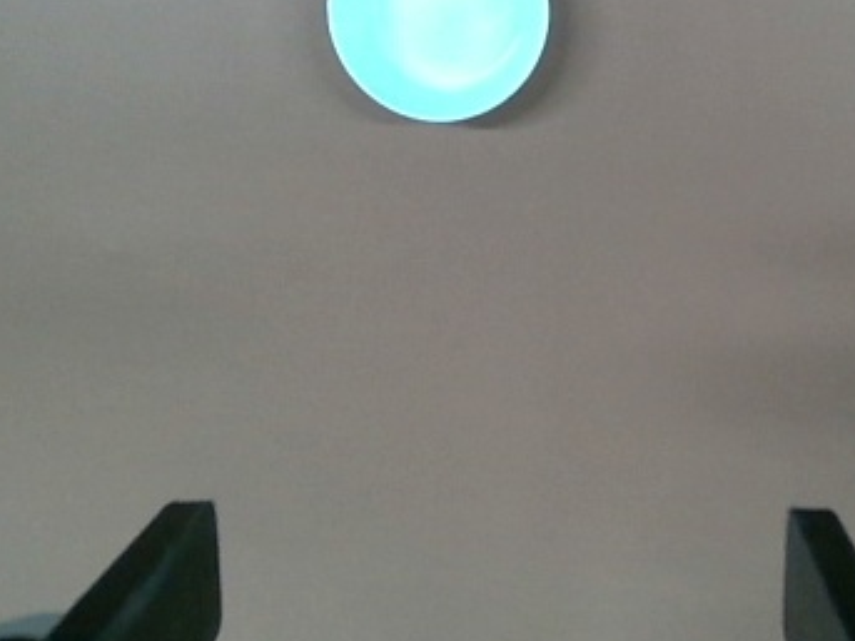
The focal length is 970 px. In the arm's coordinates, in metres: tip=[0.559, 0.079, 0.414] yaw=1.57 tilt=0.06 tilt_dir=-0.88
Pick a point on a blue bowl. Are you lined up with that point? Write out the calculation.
Blue bowl: at (437, 11)
Going straight down, the gripper lands at: (582, 170)
Error right in the picture ≈ -0.083 m
Error up in the picture ≈ 0.094 m
Picture right, in the arm's axes = (cos(yaw), sin(yaw)) = (cos(1.57), sin(1.57)) = (0.001, 1.000)
Picture up, in the arm's axes = (-sin(yaw), cos(yaw)) = (-1.000, 0.001)
Move = error right × picture right + error up × picture up = -0.083 × (0.001, 1.000) + 0.094 × (-1.000, 0.001) = (-0.094, -0.083) m
Target = tip + move = (0.559, 0.079) + (-0.094, -0.083) = (0.465, -0.004) m
Distance to move = √((-0.094)² + (-0.083)²) = 0.125 m
Lined up (within 0.02 m)? 0.125 ≥ 0.02, so no
